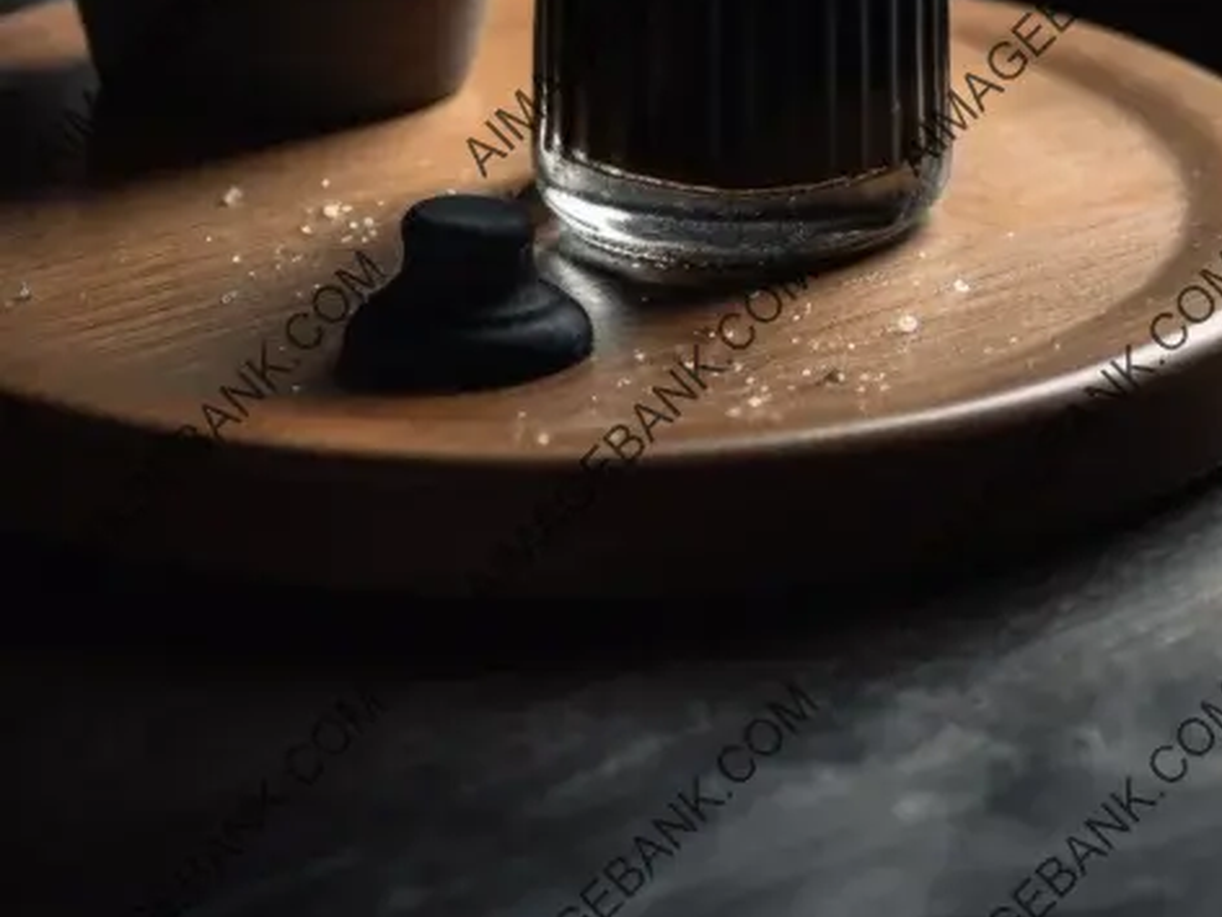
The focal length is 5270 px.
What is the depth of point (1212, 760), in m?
0.686
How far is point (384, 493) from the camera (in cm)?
72.3
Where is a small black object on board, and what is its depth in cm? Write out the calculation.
Pixel: (464, 306)
Edges: (340, 356), (544, 275)
Apparent size = sqrt((544 - 340)^2 + (356 - 275)^2) = 219 px
True size ≈ 3.2 cm
Distance = focal length * true size / apparent size = 5270 * 3.2 / 219 = 77.0 cm
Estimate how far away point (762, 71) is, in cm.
79.5
